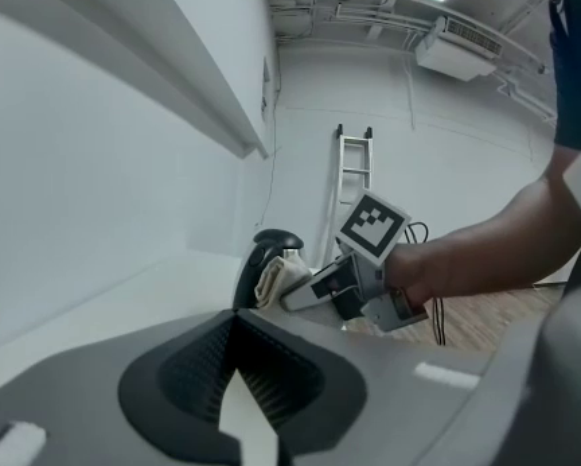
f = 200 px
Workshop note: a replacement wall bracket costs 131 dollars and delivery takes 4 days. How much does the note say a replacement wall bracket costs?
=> The note says a replacement wall bracket costs 131 dollars.
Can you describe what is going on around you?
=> A person's arm reaches in from the right with a hand-held device, beside a beige cloth and a rounded black object. Behind them is a room with white walls, a wooden-looking floor and exposed pipes overhead. Your own dark jaws are in the foreground.
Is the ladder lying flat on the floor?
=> No, it's standing upright against the wall.
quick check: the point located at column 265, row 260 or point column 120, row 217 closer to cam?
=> the point located at column 265, row 260
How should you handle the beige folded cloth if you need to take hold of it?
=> Pinch it gently by a loose edge, keeping clear of the other gripper next to it.
